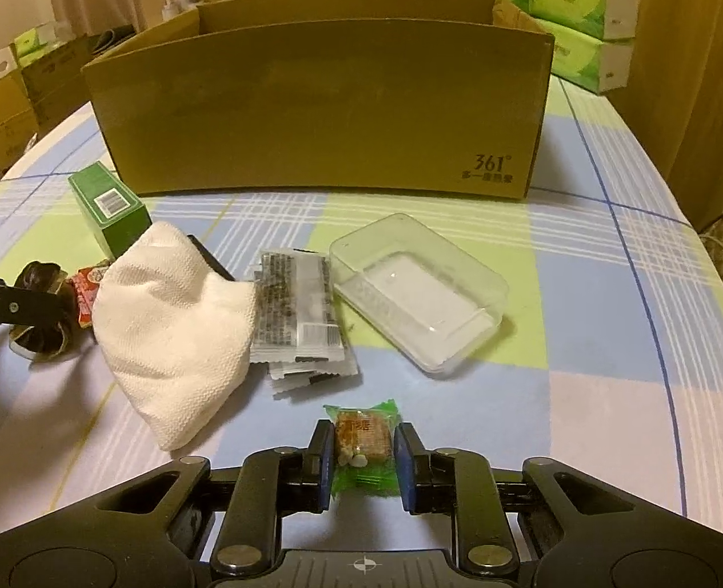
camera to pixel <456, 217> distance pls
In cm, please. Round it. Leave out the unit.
29

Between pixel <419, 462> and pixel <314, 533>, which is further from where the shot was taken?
pixel <314, 533>

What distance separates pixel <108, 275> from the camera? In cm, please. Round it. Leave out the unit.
19

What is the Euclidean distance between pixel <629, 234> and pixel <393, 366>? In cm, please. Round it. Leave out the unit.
22

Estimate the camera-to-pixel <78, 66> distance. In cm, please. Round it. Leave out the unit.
104

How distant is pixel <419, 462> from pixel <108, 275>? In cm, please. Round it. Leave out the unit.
17

